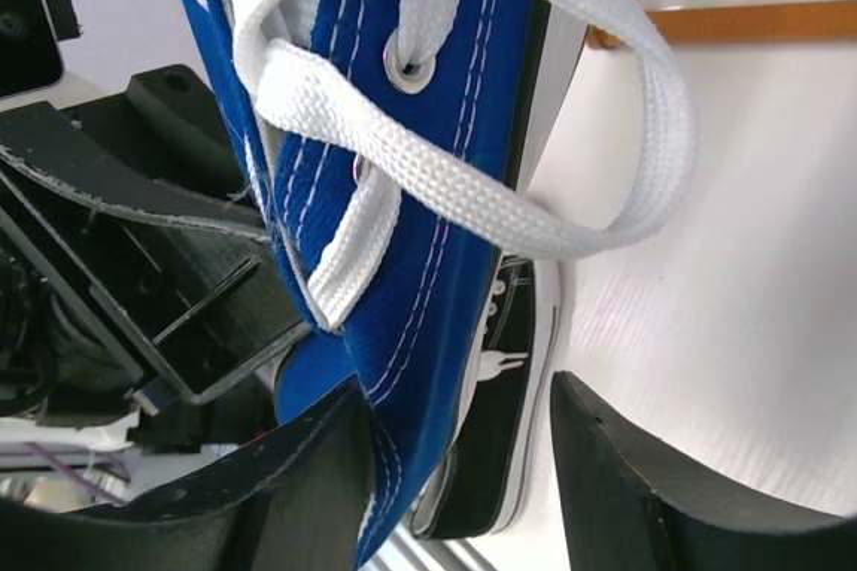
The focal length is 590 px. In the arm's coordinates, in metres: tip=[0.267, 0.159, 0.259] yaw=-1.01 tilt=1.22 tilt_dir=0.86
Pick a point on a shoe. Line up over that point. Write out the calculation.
Shoe: at (373, 75)
Where the gripper would land: (736, 419)
Gap right in the image ~ 0.038 m (measured in the arm's xy plane; from this camera angle, the point appears left of the landing spot)
Gap up in the image ~ 0.035 m
Image right, in the arm's axes = (cos(yaw), sin(yaw)) = (cos(-1.01), sin(-1.01)) = (0.532, -0.847)
Image up, in the arm's axes = (-sin(yaw), cos(yaw)) = (0.847, 0.532)
Move = gap right * image right + gap up * image up = 0.038 * (0.532, -0.847) + 0.035 * (0.847, 0.532) = (0.050, -0.014) m
Goal = tip + move = (0.267, 0.159) + (0.050, -0.014) = (0.317, 0.145) m
Length of the move = sqrt(0.050**2 + (-0.014)**2) = 0.052 m
Already lined up (within 0.02 m)? 0.052 >= 0.02, so no
